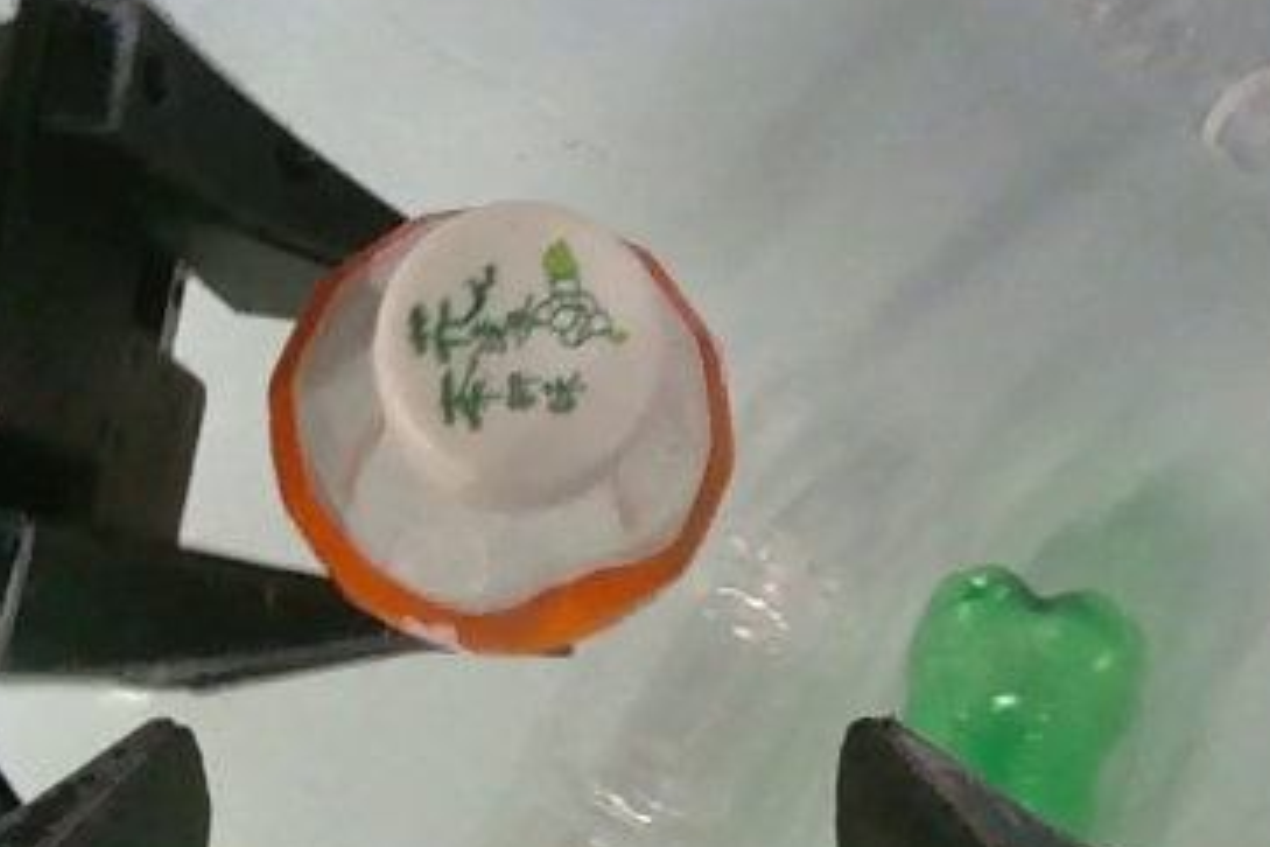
(1) If the green bottle at pixel (1019, 666) and the white cap at pixel (526, 316) swapped places, which one would move rightward in the picture, the green bottle at pixel (1019, 666) or the white cap at pixel (526, 316)?
Solution: the white cap
(2) If the green bottle at pixel (1019, 666) is nudged a bit to the left in the camera view, does the horizontal gap between it and the white cap at pixel (526, 316) shrink?
Solution: yes
